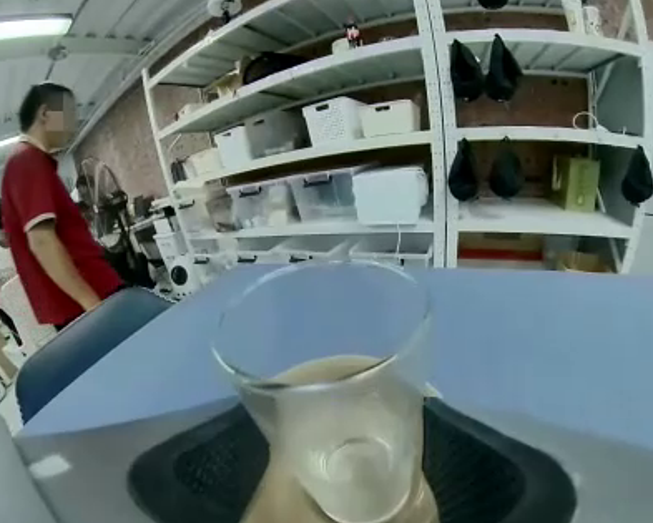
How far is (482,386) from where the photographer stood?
161 millimetres

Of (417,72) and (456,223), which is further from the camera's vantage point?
(417,72)

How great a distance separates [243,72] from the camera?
4.266 feet

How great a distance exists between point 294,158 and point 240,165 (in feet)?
1.295

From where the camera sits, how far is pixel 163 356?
0.888 ft

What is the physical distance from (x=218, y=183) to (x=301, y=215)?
721mm

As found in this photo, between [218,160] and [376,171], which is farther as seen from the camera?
[218,160]

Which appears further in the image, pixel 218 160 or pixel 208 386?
pixel 218 160

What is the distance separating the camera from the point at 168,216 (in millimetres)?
2328

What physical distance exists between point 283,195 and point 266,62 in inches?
29.20

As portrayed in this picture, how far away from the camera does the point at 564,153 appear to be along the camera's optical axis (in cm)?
112.6

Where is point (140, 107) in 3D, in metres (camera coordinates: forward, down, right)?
(2.459, -1.910, -2.296)

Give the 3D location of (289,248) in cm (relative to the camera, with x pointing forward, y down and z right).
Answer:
(158.9, -8.6, -23.3)

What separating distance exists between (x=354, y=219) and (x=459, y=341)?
46.38 inches

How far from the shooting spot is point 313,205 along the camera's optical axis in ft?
4.703

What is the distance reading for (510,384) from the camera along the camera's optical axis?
0.154m

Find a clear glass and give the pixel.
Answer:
(328, 392)

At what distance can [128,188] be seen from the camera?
314.3 cm
